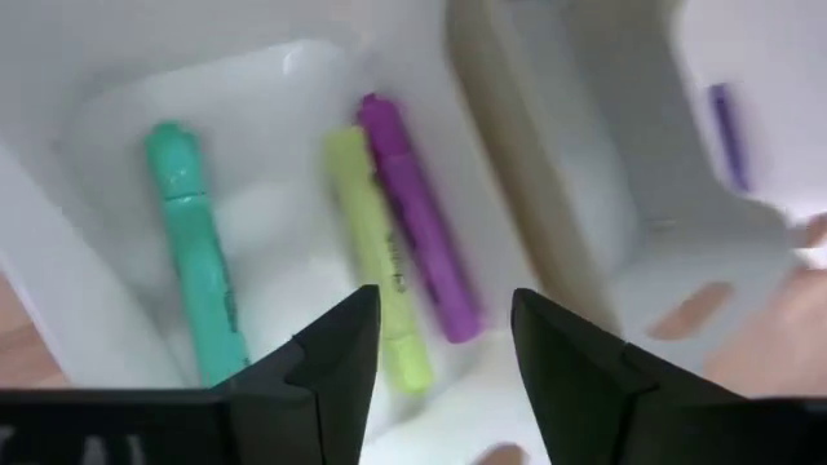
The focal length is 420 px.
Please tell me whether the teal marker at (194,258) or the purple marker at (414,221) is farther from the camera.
The purple marker
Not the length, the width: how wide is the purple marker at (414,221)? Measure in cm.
1.9 cm
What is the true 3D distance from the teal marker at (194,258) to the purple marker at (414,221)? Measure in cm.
9.0 cm
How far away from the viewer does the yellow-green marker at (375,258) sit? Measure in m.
0.178 m
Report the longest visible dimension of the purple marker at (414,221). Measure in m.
0.119 m
